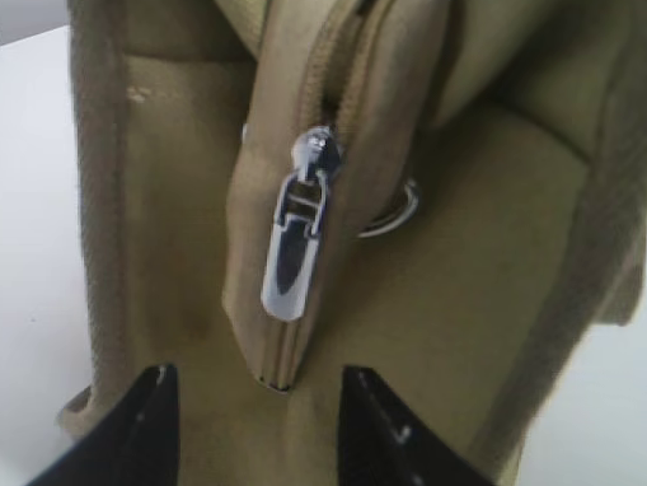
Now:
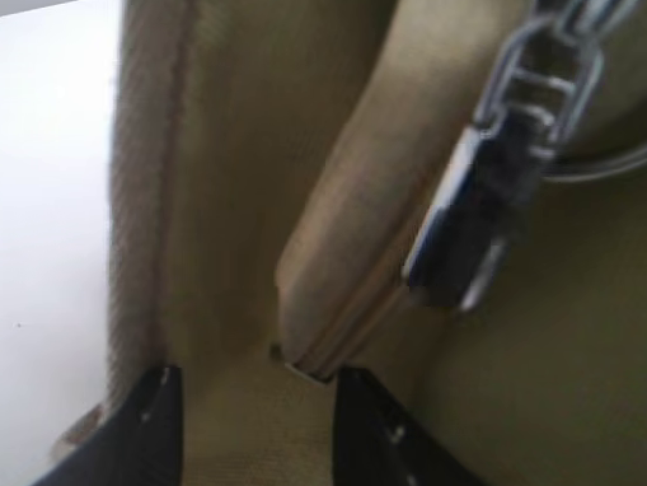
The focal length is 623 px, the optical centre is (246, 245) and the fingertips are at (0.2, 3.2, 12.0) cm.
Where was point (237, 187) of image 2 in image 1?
[170, 233]
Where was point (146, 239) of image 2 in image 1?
[110, 278]
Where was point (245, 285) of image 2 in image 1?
[187, 296]
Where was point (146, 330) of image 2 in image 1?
[118, 338]
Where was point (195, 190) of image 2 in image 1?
[139, 238]
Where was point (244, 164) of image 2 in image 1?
[173, 219]
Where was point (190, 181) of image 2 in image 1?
[135, 233]
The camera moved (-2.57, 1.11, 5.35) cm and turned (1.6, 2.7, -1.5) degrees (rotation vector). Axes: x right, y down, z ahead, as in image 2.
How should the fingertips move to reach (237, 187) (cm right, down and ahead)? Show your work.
Match in image 1: (170, 233)
Lens distortion: small
Corrected for the turn = (170, 233) rotated by (-1.6, -2.7, 1.5) degrees = (140, 248)
Disparity in x = 140 − 237 = -97 px
Pixels from centre = 140 − 246 = -106 px
Depth = (focal length × move right − pixels from centre × move ahead) / disparity = (623 × (-2.57) − (-106) × 5.35) / (-97) = (-1601.11 − (-567.1)) / (-97) = -1034.01 / (-97) = 10.7 cm
Right of the camera = (x − centre x) × depth / focal length = (237 − 246) × 10.7 / 623 = -0.2 cm
Down from the camera = (y − centre y) × depth / focal length = (187 − 245) × 10.7 / 623 = -1.0 cm
Offset = (right, down, depth) − fingertips = (-0.2, -1.0, 10.7) − (0.2, 3.2, 12.0) = (-0.4, -4.2, -1.3) cm
If I closed now, would that point be between the fingertips? no
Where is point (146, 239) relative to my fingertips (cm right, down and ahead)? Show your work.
Match in image 1: (110, 278)
Lens distortion: small
Corrected for the turn = (110, 278) rotated by (-1.6, -2.7, 1.5) degrees = (78, 292)
Disparity in x = 78 − 146 = -68 px
Pixels from centre = 78 − 246 = -168 px
Depth = (focal length × move right − pixels from centre × move ahead) / disparity = (623 × (-2.57) − (-168) × 5.35) / (-68) = (-1601.11 − (-898.8)) / (-68) = -702.31 / (-68) = 10.3 cm
Right of the camera = (x − centre x) × depth / focal length = (146 − 246) × 10.3 / 623 = -1.7 cm
Down from the camera = (y − centre y) × depth / focal length = (239 − 245) × 10.3 / 623 = -0.1 cm
Offset = (right, down, depth) − fingertips = (-1.7, -0.1, 10.3) − (0.2, 3.2, 12.0) = (-1.9, -3.3, -1.7) cm
If I closed now, would that point be between the fingertips? no
